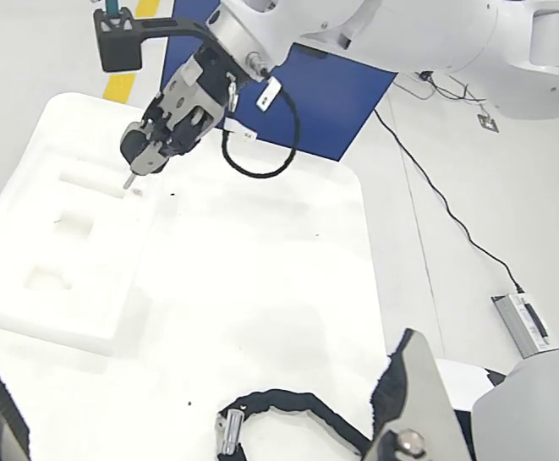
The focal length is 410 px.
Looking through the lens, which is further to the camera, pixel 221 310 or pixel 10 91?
pixel 10 91

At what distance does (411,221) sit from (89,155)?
1588 millimetres

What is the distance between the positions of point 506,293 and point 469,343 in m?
0.38

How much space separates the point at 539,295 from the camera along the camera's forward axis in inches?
77.37

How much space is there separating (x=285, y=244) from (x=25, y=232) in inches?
15.52

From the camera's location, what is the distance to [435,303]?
168.2 cm

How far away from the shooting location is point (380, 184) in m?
2.02

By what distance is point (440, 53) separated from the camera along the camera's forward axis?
445 millimetres

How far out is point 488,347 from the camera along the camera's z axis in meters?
1.65

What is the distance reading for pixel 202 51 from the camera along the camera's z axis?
402mm

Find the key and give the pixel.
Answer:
(128,181)

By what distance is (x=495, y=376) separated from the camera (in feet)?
3.50

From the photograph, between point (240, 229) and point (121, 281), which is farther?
point (240, 229)

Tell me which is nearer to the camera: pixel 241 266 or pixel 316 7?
pixel 316 7

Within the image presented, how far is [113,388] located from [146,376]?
43 mm

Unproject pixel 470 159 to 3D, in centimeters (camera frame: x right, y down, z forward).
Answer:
(99.2, -35.8, 244.9)

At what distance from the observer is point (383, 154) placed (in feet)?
7.13

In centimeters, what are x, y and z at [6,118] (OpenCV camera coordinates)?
(-97.4, -42.2, 138.2)
